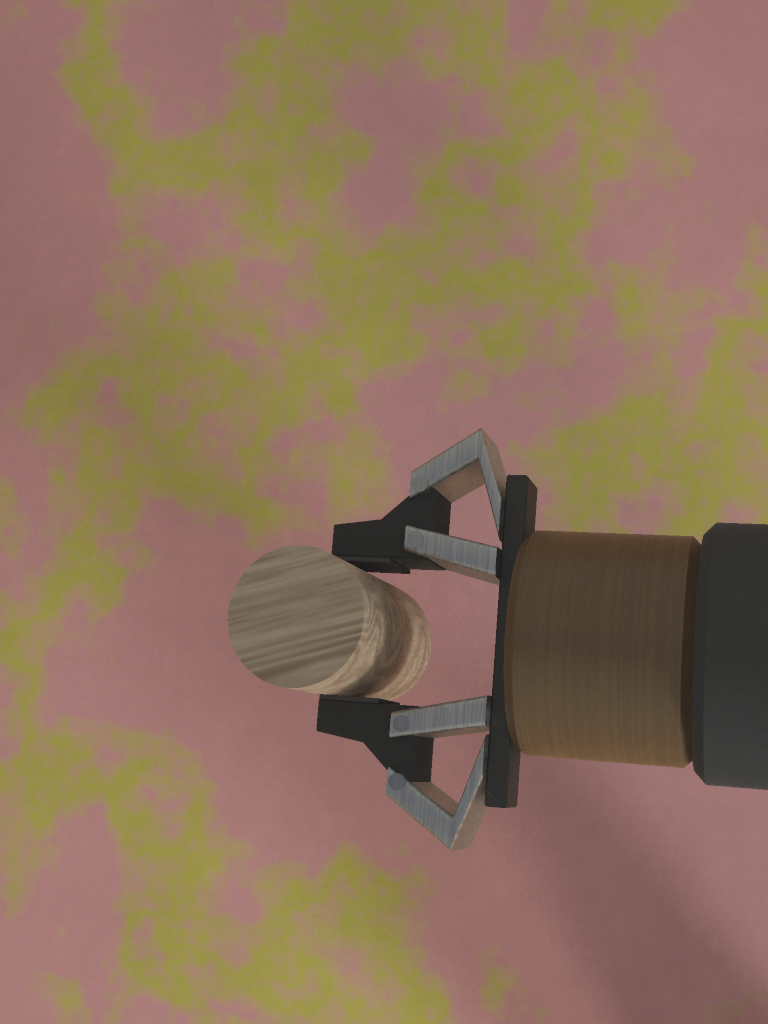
From this vantage point, how far off is the cylinder at (326, 626), in centimeters?
36.9 cm

Check: point (42, 343) nearer than 48 cm to camera? Write 1 for yes and 0 for no.
0

What distance separates point (193, 261) from the camera, in centimeters?
67.4 cm

Need to know the nearer one: point (592, 367) or point (339, 525).
point (339, 525)

